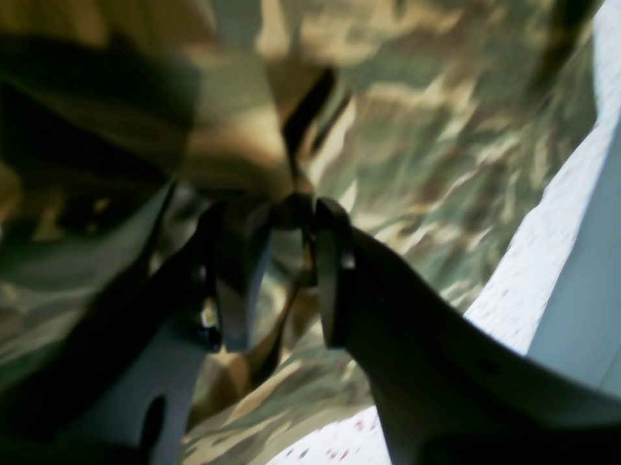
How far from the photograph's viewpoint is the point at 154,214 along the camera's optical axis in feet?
0.391

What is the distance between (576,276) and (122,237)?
26.12 inches

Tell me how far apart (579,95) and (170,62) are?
40.9 cm

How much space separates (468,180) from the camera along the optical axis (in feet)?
0.948

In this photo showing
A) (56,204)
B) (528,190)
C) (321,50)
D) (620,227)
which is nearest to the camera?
(56,204)

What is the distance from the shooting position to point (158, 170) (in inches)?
4.61

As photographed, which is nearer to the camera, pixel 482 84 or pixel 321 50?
pixel 321 50

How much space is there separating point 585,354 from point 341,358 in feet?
1.769

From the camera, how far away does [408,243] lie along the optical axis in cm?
26.5

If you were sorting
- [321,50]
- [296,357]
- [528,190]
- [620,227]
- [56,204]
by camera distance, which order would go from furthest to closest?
1. [620,227]
2. [528,190]
3. [296,357]
4. [321,50]
5. [56,204]

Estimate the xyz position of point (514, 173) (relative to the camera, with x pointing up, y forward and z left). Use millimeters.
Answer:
(54, 339, -184)

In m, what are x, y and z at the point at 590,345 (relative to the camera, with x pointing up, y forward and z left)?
(-0.176, 0.585, -0.433)

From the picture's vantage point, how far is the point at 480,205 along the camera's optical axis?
1.035 feet

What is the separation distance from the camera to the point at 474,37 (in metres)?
0.225

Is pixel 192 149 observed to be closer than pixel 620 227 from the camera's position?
Yes

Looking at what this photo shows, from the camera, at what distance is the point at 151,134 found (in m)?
0.115

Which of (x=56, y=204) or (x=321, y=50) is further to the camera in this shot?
(x=321, y=50)

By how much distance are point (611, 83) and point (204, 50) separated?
503 millimetres

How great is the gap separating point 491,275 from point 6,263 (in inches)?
16.15

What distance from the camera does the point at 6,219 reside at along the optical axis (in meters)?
0.104

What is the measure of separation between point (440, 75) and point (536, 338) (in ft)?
1.922

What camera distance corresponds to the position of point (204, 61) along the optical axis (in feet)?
0.402

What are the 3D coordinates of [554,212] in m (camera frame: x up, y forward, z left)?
(0.025, 0.471, -0.304)
